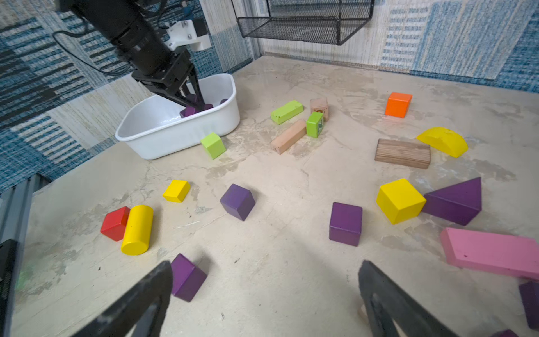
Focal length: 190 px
Measured sideways from the fingers, the position of the pink bar at [485, 252] is 18.9 centimetres right.
From where the picture was taken, the pink bar at [485, 252] is about 16.4 centimetres away.
Compared with the jaws, the yellow cube at [399, 200] is off to the right.
Relative to the camera, the purple bar at [347, 214] sits at a depth of 19.7 centimetres.
